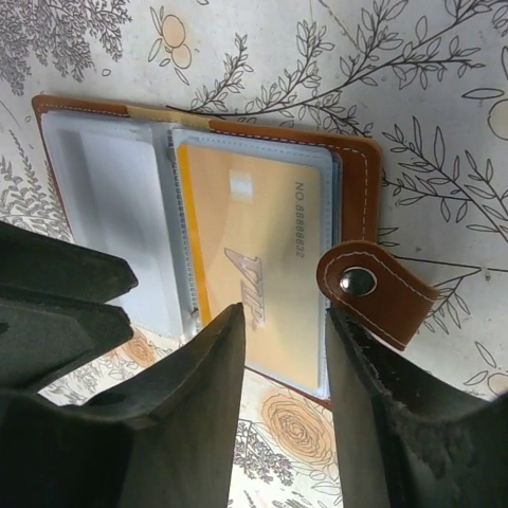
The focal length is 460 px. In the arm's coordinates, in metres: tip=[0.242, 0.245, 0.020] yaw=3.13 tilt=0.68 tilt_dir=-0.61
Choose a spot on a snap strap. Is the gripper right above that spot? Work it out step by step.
Snap strap: at (376, 294)
Where the gripper would land: (294, 306)
Gap right in the image ≈ 0.028 m
Gap up in the image ≈ 0.013 m
Image right, in the arm's axes = (cos(yaw), sin(yaw)) = (cos(3.13), sin(3.13)) = (-1.000, 0.012)
Image up, in the arm's axes = (-sin(yaw), cos(yaw)) = (-0.012, -1.000)
Move = gap right × image right + gap up × image up = 0.028 × (-1.000, 0.012) + 0.013 × (-0.012, -1.000) = (-0.028, -0.013) m
New position = tip + move = (0.242, 0.245) + (-0.028, -0.013) = (0.214, 0.232) m
Length of the move = √((-0.028)² + (-0.013)²) = 0.031 m
Lined up (within 0.02 m)? 0.031 ≥ 0.02, so no
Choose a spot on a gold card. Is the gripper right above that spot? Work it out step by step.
Gold card: at (256, 254)
Where the gripper would land: (294, 306)
Gap right in the image ≈ -0.015 m
Gap up in the image ≈ 0.015 m
Image right, in the arm's axes = (cos(yaw), sin(yaw)) = (cos(3.13), sin(3.13)) = (-1.000, 0.012)
Image up, in the arm's axes = (-sin(yaw), cos(yaw)) = (-0.012, -1.000)
Move = gap right × image right + gap up × image up = -0.015 × (-1.000, 0.012) + 0.015 × (-0.012, -1.000) = (0.015, -0.015) m
New position = tip + move = (0.242, 0.245) + (0.015, -0.015) = (0.257, 0.230) m
Length of the move = √(0.015² + (-0.015)²) = 0.021 m
Lined up (within 0.02 m)? 0.021 ≥ 0.02, so no
